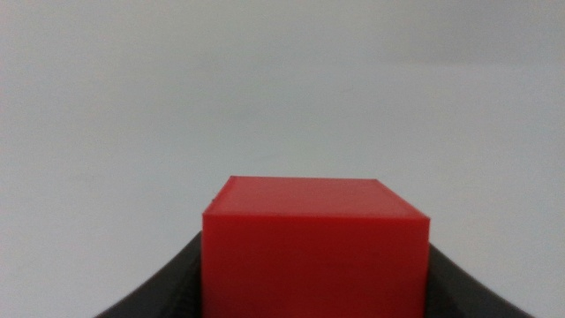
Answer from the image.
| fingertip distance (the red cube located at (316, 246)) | 28mm |
